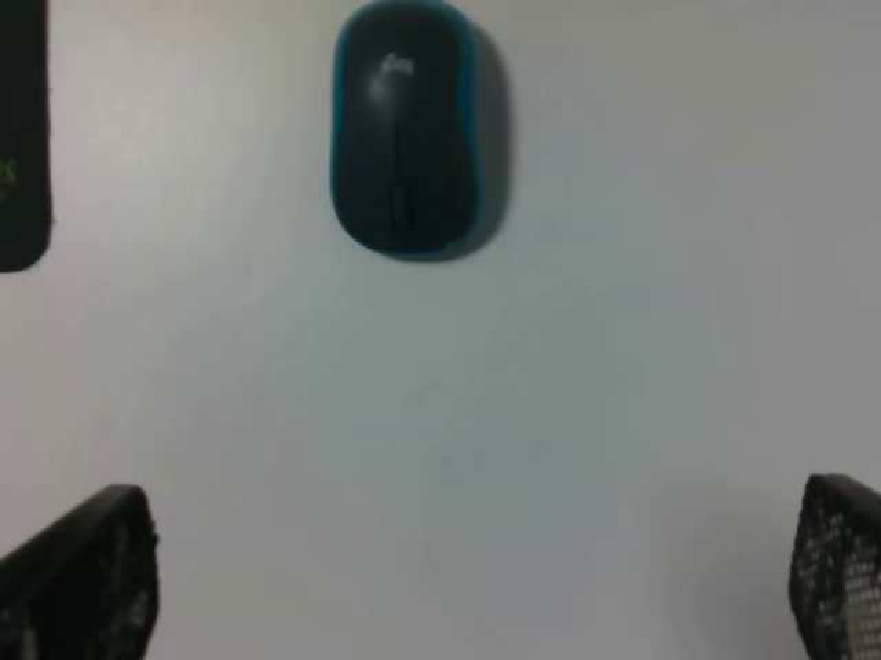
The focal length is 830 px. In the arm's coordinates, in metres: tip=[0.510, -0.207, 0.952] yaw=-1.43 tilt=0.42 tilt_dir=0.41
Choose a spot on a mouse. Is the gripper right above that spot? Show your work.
Mouse: at (402, 131)
Spot straight below the gripper: (512, 416)
Offset right in the image ~ -0.036 m
Offset up in the image ~ 0.104 m
Image right, in the arm's axes = (cos(yaw), sin(yaw)) = (cos(-1.43), sin(-1.43)) = (0.140, -0.990)
Image up, in the arm's axes = (-sin(yaw), cos(yaw)) = (0.990, 0.140)
Move = offset right * image right + offset up * image up = -0.036 * (0.140, -0.990) + 0.104 * (0.990, 0.140) = (0.098, 0.050) m
Target = tip + move = (0.510, -0.207) + (0.098, 0.050) = (0.608, -0.157) m
Distance to move = sqrt(0.098**2 + 0.050**2) = 0.110 m
Lined up (within 0.02 m)? 0.110 >= 0.02, so no
